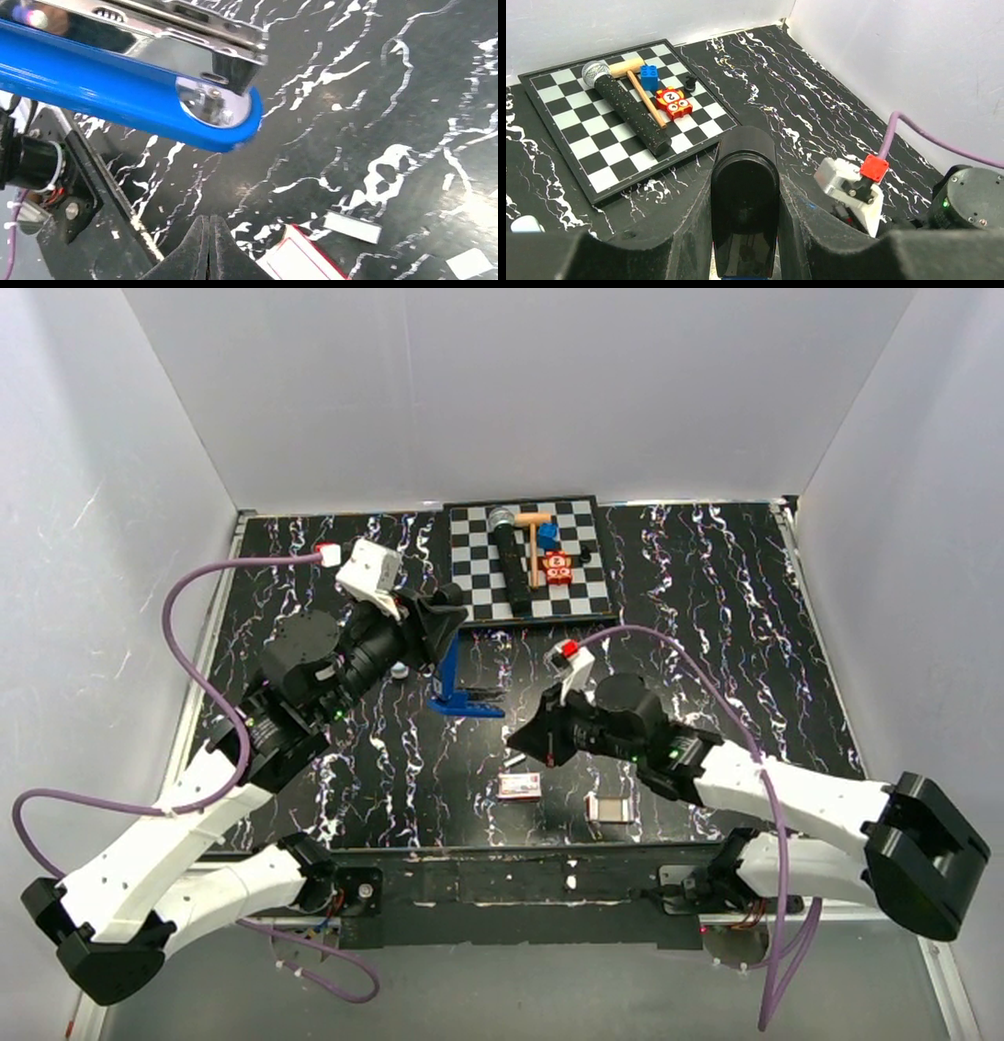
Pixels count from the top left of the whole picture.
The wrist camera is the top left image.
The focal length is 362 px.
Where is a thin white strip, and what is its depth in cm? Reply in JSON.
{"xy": [353, 227], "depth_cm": 24.6}
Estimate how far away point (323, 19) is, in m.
0.292
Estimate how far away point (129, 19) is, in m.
0.097
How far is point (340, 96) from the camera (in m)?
0.271
